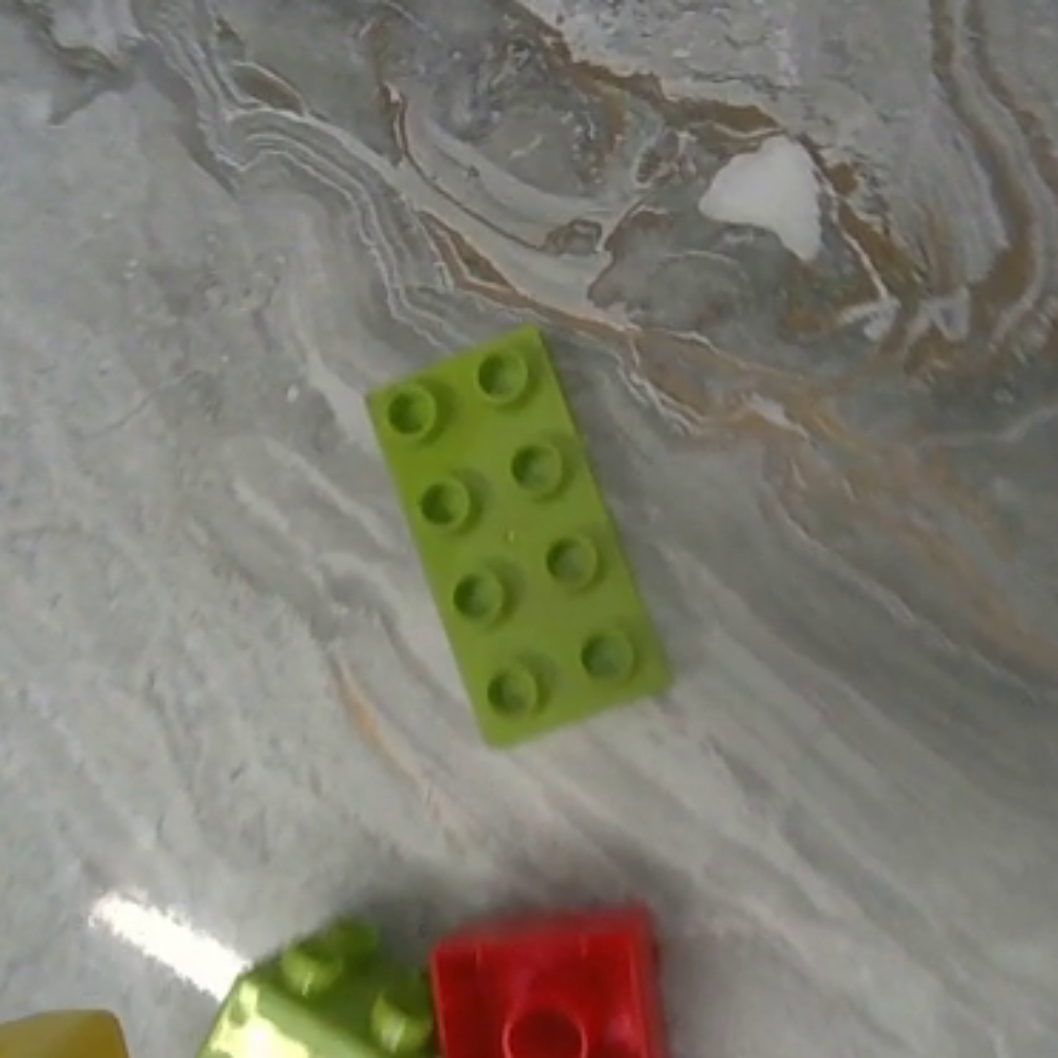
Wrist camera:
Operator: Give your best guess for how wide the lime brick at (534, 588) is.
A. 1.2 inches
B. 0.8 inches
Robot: A.
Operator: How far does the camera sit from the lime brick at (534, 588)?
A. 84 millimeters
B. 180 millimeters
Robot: B.
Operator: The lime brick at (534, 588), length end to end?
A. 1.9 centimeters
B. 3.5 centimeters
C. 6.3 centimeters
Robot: C.
